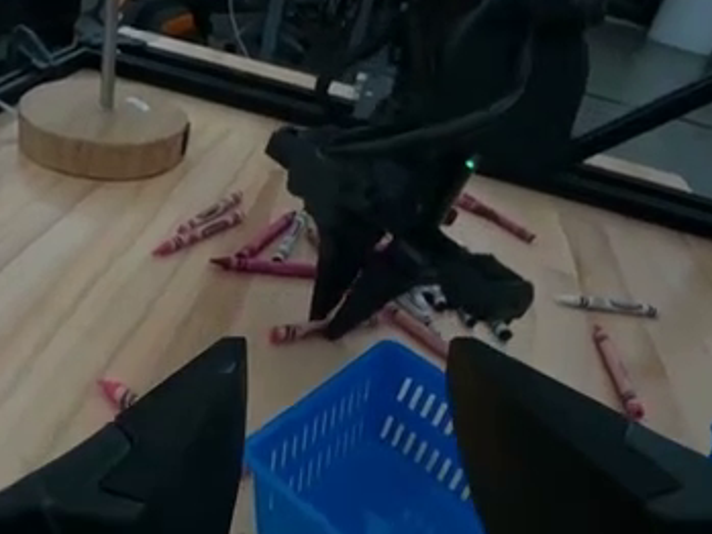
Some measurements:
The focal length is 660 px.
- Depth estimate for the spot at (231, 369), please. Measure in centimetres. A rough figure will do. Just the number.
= 9
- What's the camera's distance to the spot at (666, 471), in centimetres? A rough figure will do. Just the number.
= 7
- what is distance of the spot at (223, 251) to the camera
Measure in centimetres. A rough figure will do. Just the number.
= 47
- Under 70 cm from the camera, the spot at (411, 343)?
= yes
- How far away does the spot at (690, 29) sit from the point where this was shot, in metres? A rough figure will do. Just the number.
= 4.91
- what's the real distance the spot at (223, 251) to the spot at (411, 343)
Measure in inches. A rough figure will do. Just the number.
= 6
